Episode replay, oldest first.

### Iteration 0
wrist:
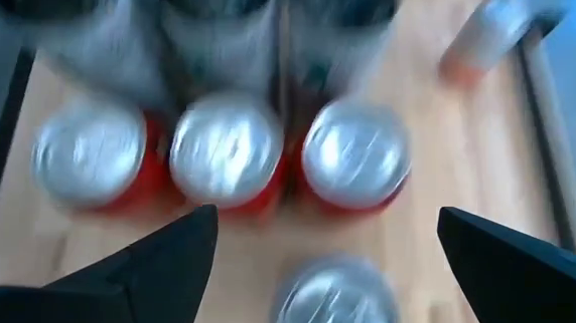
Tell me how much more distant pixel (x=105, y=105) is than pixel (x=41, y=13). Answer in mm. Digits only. 24
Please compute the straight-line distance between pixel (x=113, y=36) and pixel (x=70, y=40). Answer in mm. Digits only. 18
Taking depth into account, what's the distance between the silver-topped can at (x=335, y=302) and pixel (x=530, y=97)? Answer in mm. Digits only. 501
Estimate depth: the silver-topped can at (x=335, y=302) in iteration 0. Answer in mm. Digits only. 145

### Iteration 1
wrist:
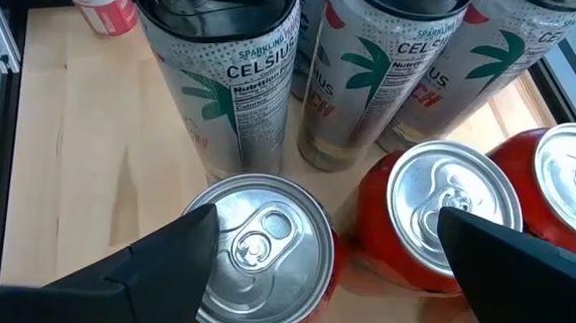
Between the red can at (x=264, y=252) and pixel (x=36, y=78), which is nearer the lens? red can at (x=264, y=252)
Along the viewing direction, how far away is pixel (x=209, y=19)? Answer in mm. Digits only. 106
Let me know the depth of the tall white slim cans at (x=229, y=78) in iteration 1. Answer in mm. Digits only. 113
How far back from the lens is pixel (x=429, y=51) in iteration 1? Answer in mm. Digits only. 127
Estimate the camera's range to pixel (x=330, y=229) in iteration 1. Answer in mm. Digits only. 117
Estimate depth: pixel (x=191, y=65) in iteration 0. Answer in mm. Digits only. 180
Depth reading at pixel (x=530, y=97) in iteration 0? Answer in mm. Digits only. 471
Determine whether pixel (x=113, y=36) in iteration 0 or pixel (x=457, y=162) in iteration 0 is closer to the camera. pixel (x=113, y=36) in iteration 0
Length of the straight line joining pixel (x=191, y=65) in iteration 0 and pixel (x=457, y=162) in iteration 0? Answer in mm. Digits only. 394
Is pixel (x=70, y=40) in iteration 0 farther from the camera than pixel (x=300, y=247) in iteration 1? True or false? true
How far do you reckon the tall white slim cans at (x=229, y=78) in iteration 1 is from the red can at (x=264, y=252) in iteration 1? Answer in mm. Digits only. 61
